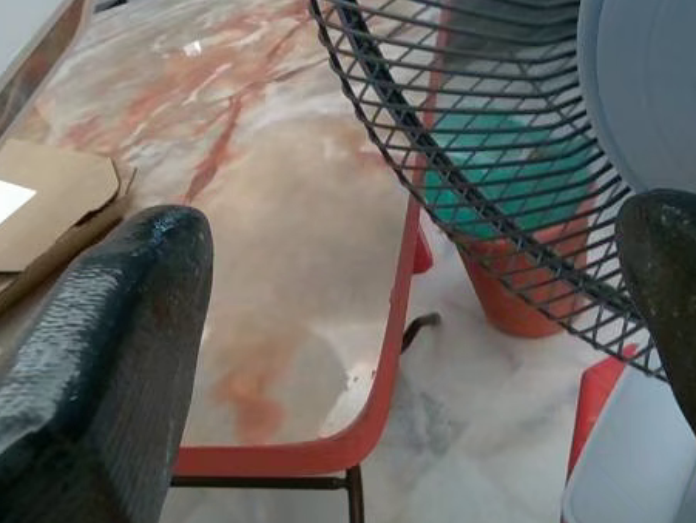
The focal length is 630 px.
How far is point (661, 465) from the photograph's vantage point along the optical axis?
1.352ft

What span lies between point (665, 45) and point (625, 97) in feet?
0.04

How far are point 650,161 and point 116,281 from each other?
0.09 metres

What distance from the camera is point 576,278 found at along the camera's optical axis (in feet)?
0.75

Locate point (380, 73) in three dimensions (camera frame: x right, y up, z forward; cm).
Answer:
(1.1, 6.7, 22.2)

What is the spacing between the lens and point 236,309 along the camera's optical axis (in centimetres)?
26.9

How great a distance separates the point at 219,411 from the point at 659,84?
7.20 inches

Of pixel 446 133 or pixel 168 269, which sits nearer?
pixel 168 269

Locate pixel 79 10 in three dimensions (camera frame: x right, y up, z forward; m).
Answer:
(-0.127, 0.119, 0.290)

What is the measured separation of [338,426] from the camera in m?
0.21

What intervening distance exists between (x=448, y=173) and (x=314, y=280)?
0.07 metres

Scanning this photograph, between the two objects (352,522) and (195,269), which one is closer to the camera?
(195,269)

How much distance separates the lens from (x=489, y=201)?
23.8 cm

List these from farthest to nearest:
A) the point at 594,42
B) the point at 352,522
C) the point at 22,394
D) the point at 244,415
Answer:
the point at 352,522 → the point at 244,415 → the point at 594,42 → the point at 22,394

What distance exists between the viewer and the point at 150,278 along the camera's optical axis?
7.2 centimetres

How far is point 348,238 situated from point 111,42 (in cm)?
61.0

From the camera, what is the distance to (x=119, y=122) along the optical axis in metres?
0.50

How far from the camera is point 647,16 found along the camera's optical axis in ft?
0.31

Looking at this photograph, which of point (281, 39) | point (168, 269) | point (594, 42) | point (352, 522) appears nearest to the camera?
point (168, 269)

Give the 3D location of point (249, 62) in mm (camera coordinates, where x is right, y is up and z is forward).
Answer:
(-83, 166, 515)

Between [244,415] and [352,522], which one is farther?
[352,522]

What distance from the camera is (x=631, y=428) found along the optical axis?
0.44m

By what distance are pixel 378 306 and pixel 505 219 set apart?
0.06m
